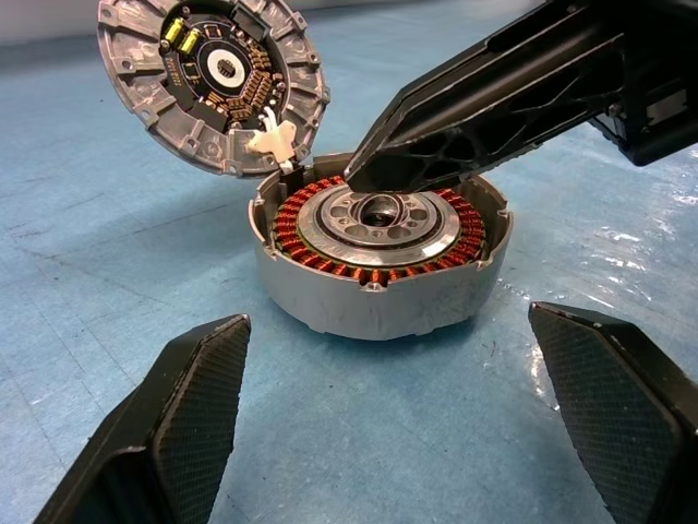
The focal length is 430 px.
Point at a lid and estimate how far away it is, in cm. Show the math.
Position in the image: (221, 79)
Opposite edges: (115, 87), (327, 87)
Span in the image = 327 - 115 = 212 px
Actual span ≈ 8.5 cm
Depth = focal length × actual span / span in the image = 430 × 8.5 / 212 = 17.2 cm
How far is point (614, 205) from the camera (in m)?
0.220
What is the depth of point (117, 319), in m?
0.153
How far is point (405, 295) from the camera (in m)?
0.124
